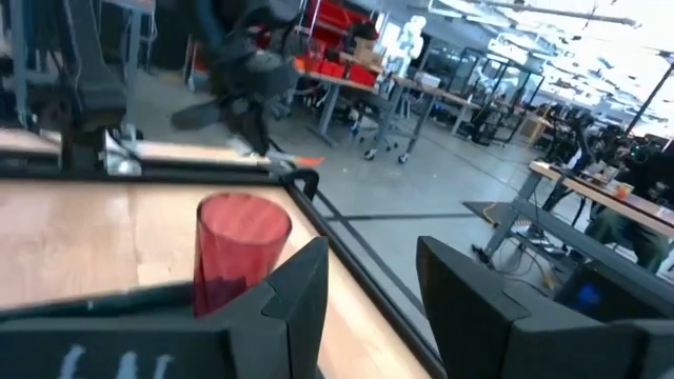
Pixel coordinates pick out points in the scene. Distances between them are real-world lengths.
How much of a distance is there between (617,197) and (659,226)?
29.8 centimetres

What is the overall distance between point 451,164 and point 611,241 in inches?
103.87

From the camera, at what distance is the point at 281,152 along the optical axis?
10.152ft

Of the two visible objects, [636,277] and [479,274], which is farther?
[636,277]

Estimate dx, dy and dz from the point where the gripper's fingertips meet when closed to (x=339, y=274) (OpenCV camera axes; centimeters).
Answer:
(-0.9, 11.7, 44.2)

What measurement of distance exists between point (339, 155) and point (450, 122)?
3.269 meters

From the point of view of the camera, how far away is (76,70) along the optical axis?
18.79 inches

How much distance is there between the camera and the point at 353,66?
3.621 meters

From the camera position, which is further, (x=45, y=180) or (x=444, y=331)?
(x=45, y=180)

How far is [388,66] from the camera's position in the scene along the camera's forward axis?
3.661 m

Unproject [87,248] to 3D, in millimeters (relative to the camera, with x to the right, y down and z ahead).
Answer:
(-321, 74, 429)

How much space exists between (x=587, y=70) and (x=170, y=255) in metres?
6.149

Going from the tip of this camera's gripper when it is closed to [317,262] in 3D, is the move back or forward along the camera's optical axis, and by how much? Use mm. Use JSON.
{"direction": "back", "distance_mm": 26}

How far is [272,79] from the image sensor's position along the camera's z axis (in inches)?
15.27

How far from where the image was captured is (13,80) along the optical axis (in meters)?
2.158

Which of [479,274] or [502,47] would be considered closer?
[479,274]

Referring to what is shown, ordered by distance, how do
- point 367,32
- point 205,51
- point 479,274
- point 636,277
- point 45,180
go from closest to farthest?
point 479,274 < point 205,51 < point 45,180 < point 636,277 < point 367,32

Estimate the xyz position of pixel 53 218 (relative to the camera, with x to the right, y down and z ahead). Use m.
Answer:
(-0.386, 0.037, 0.453)

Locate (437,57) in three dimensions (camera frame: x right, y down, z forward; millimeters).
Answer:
(1591, -2144, 5413)

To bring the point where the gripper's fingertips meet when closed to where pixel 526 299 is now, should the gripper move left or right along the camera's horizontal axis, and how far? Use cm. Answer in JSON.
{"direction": "right", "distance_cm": 2.5}

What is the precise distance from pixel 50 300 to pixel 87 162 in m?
0.269

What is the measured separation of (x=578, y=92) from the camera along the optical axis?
5.000 m

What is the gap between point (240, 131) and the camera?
0.448 meters

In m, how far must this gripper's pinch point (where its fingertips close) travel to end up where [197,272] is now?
0.264

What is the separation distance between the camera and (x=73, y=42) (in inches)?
18.54

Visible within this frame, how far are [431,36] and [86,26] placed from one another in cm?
574.3

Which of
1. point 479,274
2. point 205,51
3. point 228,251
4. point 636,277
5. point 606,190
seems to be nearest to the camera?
point 479,274
